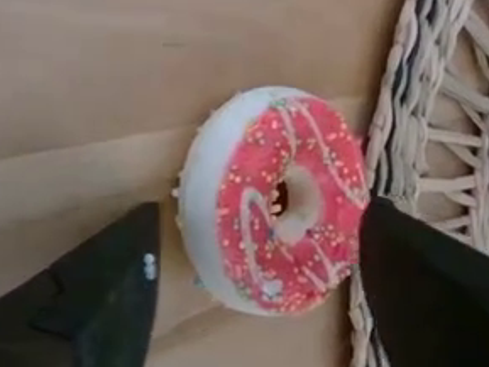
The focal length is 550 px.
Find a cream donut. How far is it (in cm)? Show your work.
Position in the image: (273, 191)
Opposite edges: (271, 87), (271, 313)
Size in the image = 313 - 87 = 226 px
Real size ≈ 4.6 cm
Distance from the camera = focal length · real size / size in the image = 550 · 4.6 / 226 = 11.2 cm
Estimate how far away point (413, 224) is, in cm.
9.0
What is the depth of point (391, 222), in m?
0.09
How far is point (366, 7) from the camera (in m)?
0.15
